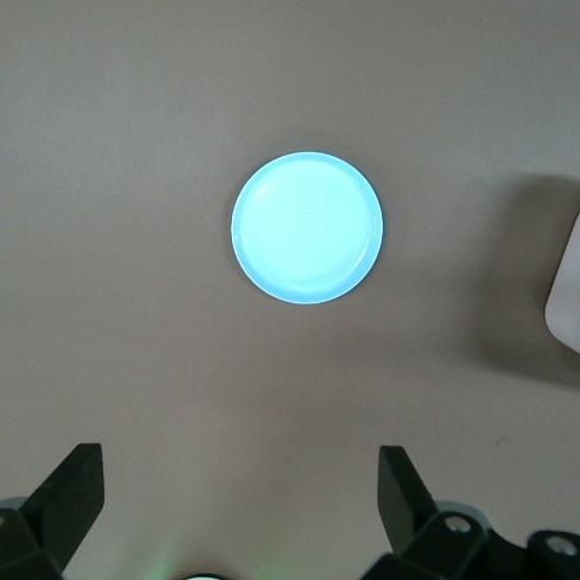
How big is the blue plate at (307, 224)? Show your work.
Actual size: about 18.6 cm
Edge pixels: (307, 152), (307, 303)
Apparent size = 303 - 152 = 151 px
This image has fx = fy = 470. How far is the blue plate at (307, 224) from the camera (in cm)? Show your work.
Depth = focal length * actual size / apparent size = 470 * 18.6 / 151 = 57.9 cm
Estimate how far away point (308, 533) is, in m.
0.680
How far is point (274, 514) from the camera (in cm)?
67.6
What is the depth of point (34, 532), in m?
0.113
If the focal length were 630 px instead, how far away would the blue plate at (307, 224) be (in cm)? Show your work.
Depth = focal length * actual size / apparent size = 630 * 18.6 / 151 = 77.6 cm
